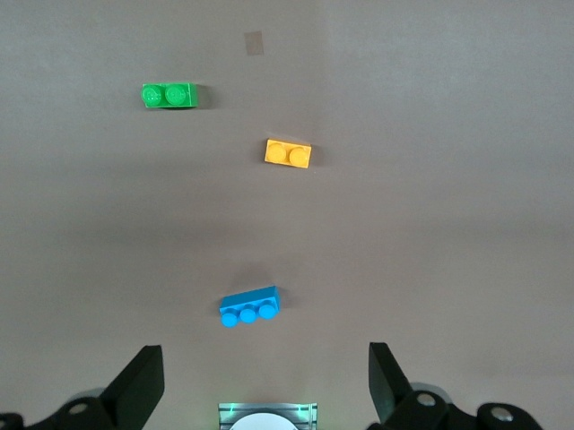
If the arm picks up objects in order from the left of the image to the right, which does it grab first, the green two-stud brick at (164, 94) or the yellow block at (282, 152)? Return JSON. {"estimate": "the green two-stud brick"}
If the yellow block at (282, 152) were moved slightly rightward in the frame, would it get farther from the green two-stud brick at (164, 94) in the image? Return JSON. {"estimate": "yes"}
